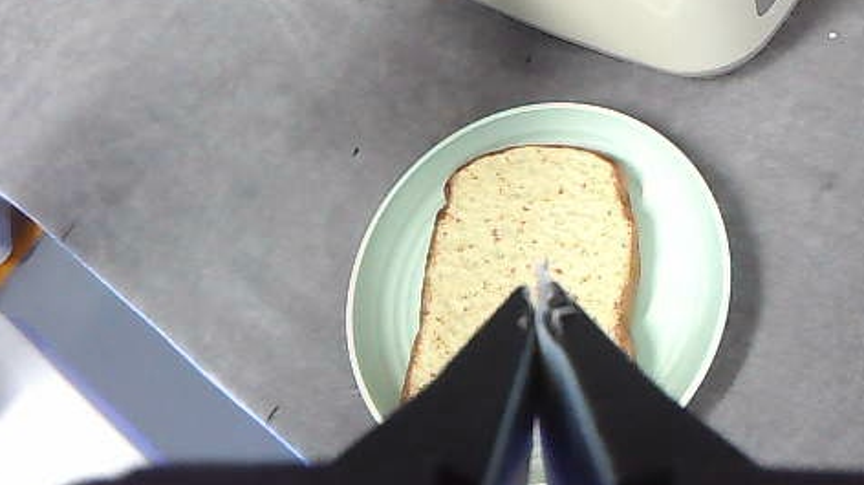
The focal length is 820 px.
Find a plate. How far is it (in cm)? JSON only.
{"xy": [681, 295], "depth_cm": 39.9}
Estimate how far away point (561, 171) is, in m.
0.434
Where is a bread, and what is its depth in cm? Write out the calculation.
Location: (528, 205)
Edge pixels: (424, 281), (637, 236)
Size in pixels = sqrt((637 - 424)**2 + (281 - 236)**2) = 218 px
Real size ~ 11.3 cm
Distance = focal length * real size / size in pixels = 820 * 11.3 / 218 = 42.5 cm
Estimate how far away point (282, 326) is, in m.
0.478
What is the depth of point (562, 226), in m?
0.418
